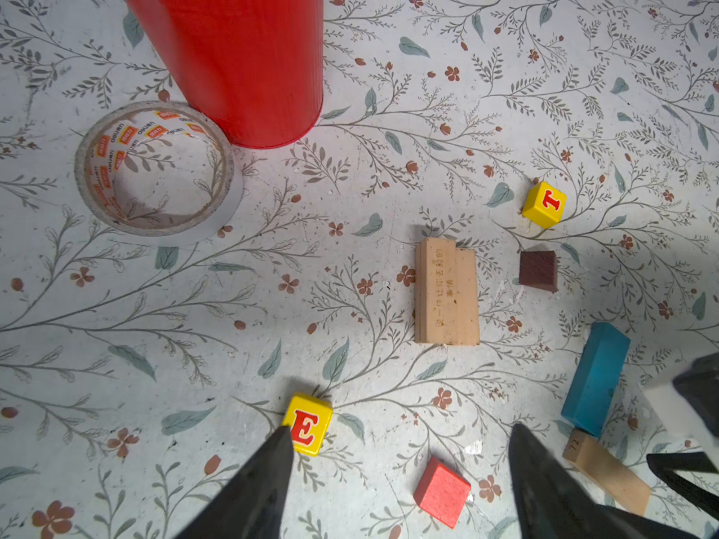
What does the tan plank at pixel [584, 453] measure across?
A. 0.027 meters
B. 0.039 meters
Answer:
A
Looking at this photo, is the red cube or the tan plank at pixel [584, 453] farther from where the picture was taken?
A. the red cube
B. the tan plank
Answer:
B
Okay, and how long is the tan plank at pixel [584, 453]?
A. 0.083 meters
B. 0.054 meters
C. 0.126 meters
Answer:
A
Estimate the distance between the camera and the tape roll.
A. 0.222 meters
B. 0.998 meters
C. 0.471 meters
D. 2.114 meters
Answer:
A
how wide would u say the red cube is
A. 0.034 meters
B. 0.019 meters
Answer:
A
